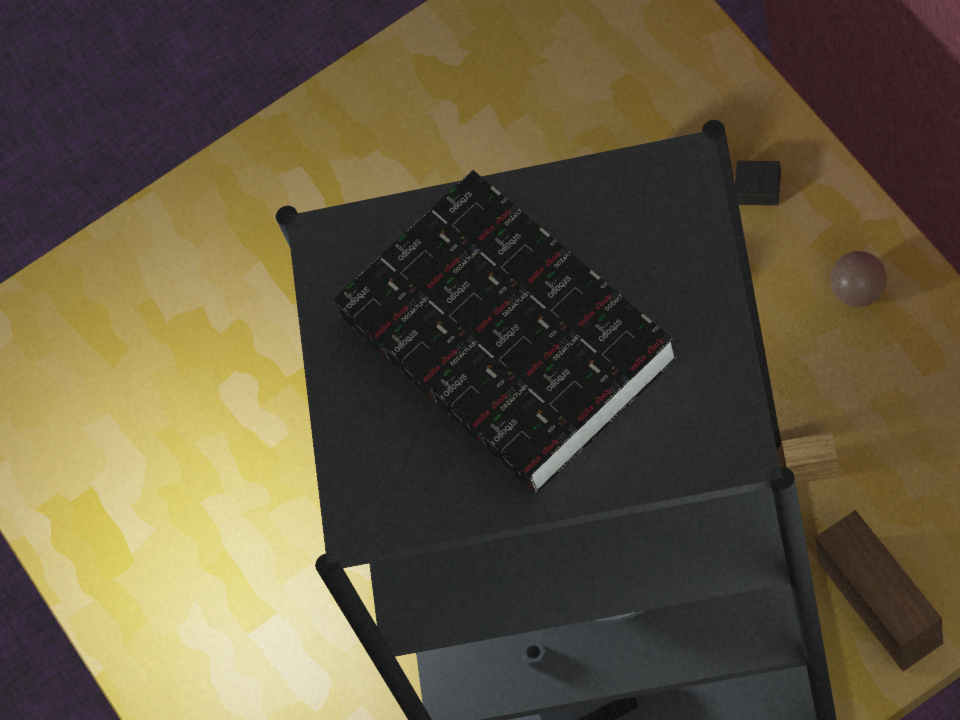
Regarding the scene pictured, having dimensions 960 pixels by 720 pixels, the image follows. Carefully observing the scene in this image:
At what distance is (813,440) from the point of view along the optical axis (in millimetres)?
2728

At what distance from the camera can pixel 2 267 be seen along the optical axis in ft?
12.505

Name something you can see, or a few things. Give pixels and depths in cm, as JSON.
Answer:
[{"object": "ball", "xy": [858, 279], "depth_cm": 278.3}]

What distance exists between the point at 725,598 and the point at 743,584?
0.216 m

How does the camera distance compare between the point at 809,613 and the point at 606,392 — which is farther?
the point at 809,613

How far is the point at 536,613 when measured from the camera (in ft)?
7.531

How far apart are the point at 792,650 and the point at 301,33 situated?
66.19 inches

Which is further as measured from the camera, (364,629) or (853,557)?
(853,557)

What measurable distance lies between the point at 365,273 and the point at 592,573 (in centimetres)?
32.5

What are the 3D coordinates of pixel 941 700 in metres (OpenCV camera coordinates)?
(0.548, 0.404, 3.335)

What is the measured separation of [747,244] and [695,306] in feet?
2.393

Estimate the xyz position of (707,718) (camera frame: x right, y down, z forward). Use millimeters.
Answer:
(215, 339, 2658)

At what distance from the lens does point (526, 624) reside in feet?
7.522

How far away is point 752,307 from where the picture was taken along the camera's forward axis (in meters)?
2.496

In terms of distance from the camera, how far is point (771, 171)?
9.466 feet

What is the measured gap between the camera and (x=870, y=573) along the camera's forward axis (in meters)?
2.628

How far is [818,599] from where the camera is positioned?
8.872ft

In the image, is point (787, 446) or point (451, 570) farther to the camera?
point (787, 446)
